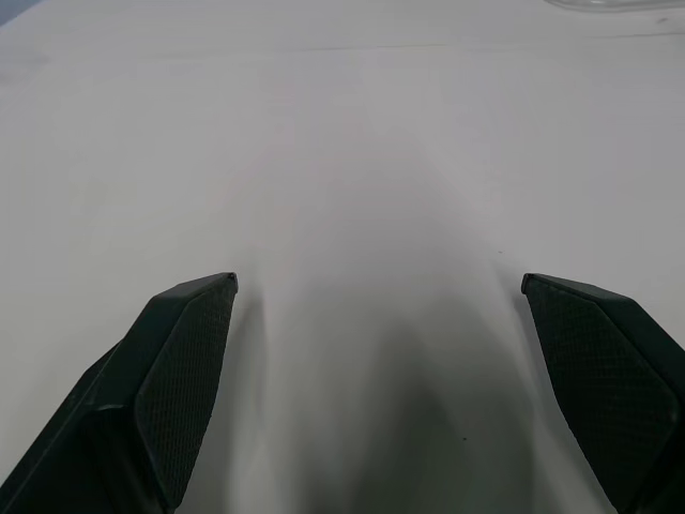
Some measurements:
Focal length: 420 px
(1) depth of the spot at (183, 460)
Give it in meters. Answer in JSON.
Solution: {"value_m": 0.07}
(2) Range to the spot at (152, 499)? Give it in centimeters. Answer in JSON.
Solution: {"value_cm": 6}
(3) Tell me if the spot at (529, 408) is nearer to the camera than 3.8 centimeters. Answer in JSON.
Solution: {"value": false}
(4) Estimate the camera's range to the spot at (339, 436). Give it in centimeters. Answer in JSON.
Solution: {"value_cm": 9}
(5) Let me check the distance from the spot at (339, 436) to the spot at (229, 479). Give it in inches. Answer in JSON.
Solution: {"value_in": 1}
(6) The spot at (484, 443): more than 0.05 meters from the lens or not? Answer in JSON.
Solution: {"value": true}
